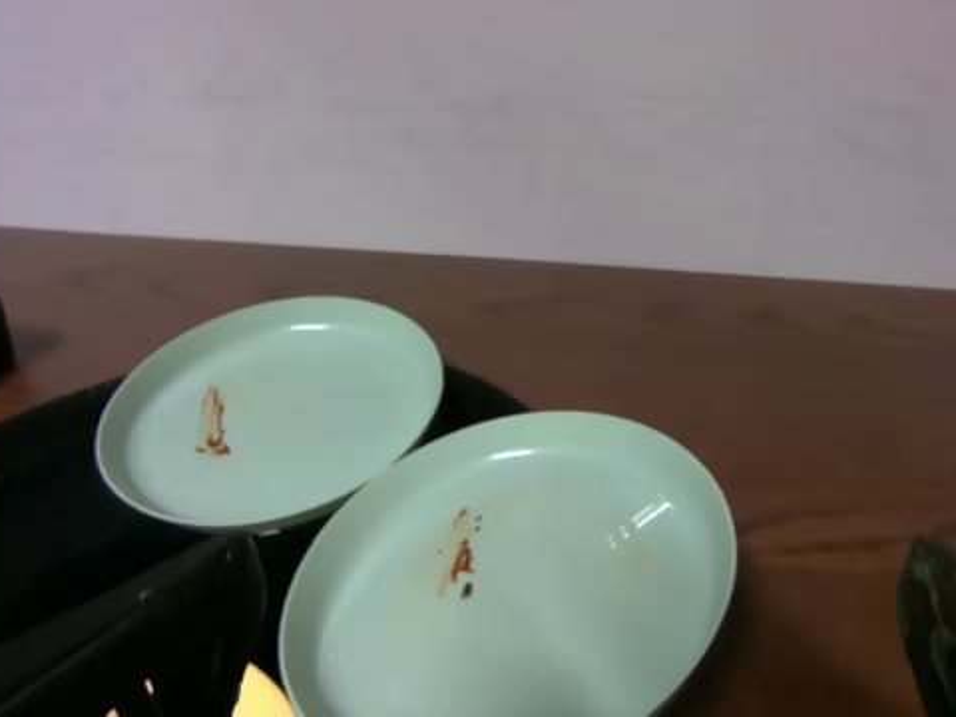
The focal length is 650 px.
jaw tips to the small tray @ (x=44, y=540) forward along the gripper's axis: 17.8 cm
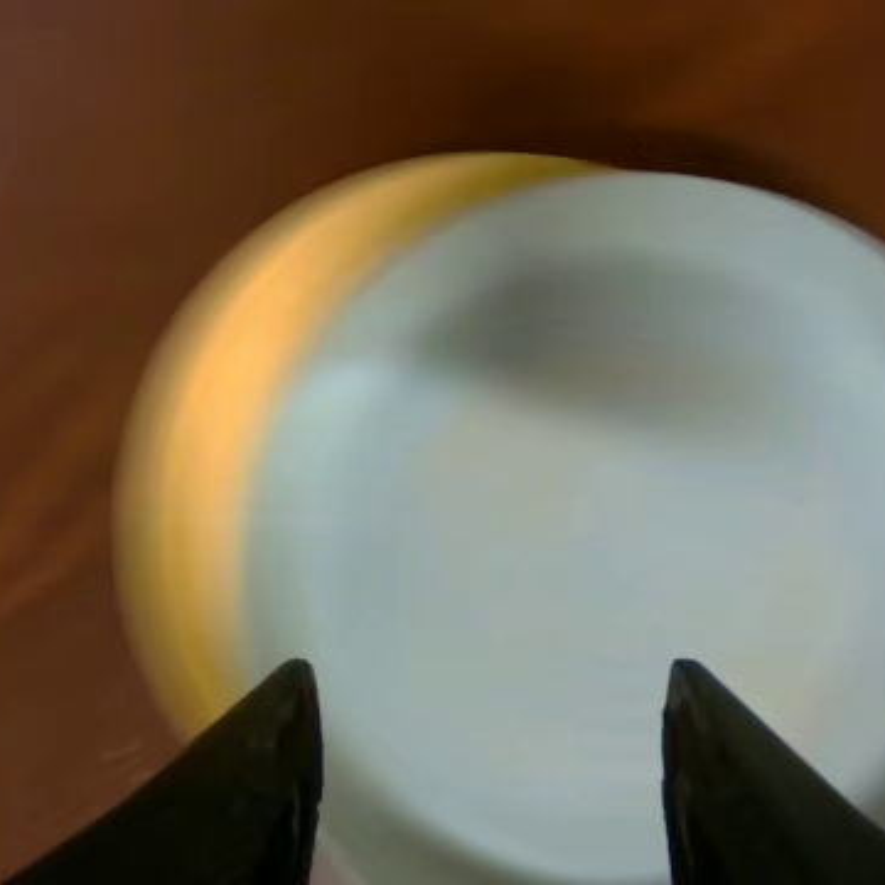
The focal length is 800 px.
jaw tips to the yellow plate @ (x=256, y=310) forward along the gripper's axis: 15.1 cm
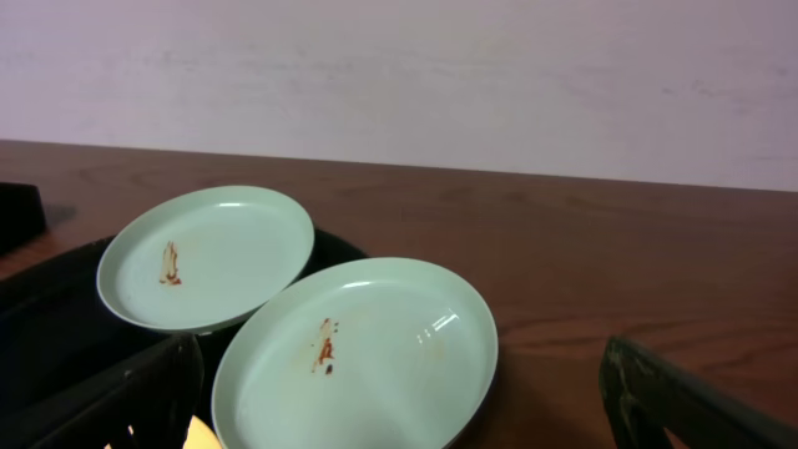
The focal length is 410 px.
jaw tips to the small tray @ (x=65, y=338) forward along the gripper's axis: 17.8 cm
